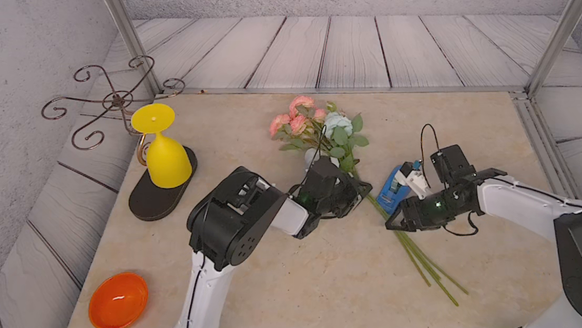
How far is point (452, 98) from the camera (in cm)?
122.6
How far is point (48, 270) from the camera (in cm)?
78.6
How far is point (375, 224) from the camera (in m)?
0.941
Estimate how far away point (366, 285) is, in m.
0.859
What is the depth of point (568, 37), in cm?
109.2
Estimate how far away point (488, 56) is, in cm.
118.8
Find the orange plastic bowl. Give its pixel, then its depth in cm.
(119, 301), 81.5 cm
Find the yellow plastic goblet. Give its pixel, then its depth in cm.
(169, 165), 78.1 cm
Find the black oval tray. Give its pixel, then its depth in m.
(137, 192), 0.992 m
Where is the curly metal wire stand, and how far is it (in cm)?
(121, 100), 78.3 cm
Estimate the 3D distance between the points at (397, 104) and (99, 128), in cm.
79.8
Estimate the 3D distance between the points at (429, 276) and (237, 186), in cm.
51.0
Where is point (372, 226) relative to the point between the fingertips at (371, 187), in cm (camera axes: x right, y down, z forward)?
-0.3, 8.5, -4.8
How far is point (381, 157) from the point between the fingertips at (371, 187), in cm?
11.4
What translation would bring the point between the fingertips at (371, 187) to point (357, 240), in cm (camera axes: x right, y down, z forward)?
-3.9, 11.5, -5.7
